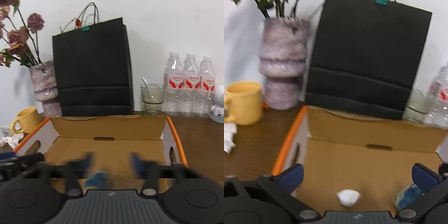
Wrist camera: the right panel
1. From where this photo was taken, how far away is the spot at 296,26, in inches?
13.8 in.
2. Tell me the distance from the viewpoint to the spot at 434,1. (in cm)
I'd estimate 36.7 cm.
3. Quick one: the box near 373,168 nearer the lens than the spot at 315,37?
yes
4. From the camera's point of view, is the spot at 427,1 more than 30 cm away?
yes
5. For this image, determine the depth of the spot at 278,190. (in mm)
Its depth is about 77 mm.
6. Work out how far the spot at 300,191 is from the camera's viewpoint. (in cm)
Its depth is about 22.4 cm.
